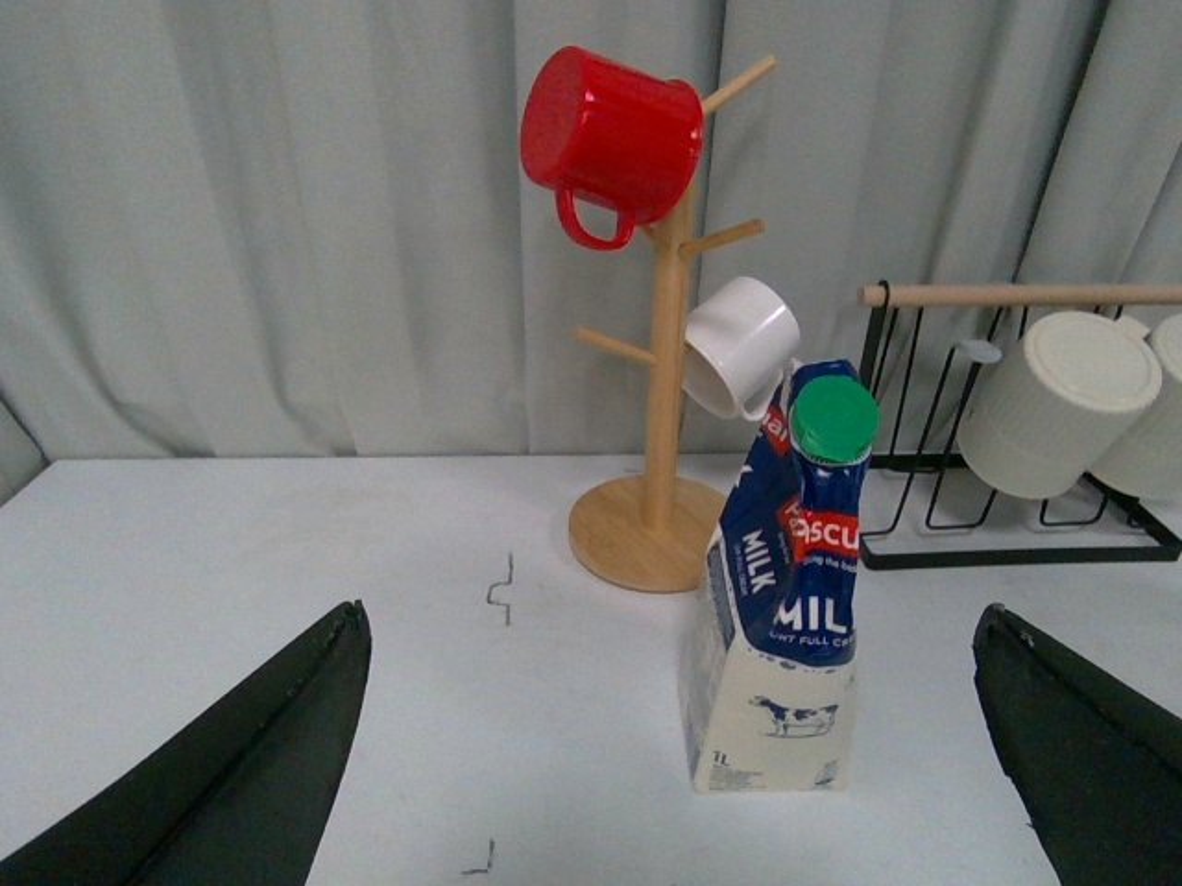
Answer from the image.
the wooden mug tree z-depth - 52 cm.
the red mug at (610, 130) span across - 9 cm.
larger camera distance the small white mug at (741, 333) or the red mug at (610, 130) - The small white mug.
